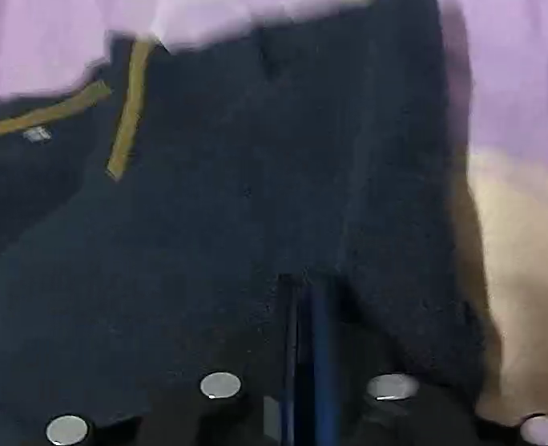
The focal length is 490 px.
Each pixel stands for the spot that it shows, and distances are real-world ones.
The spot at column 195, row 218 lies at a distance from the spot at column 521, row 247 of about 9.7 cm.
The distance of the spot at column 65, row 203 from the spot at column 102, row 227 is about 4.0 cm.
In terms of distance to the camera, between the spot at column 521, row 247 and the spot at column 112, row 271 the larger belongs to the spot at column 112, row 271.
From where the picture was taken, the spot at column 102, row 227 is about 17.3 cm away.
Along the depth axis, the spot at column 195, row 218 lies beyond the spot at column 458, row 304 by 5.1 cm.
As for the spot at column 65, row 203 and the spot at column 102, row 73, the farther away is the spot at column 102, row 73.
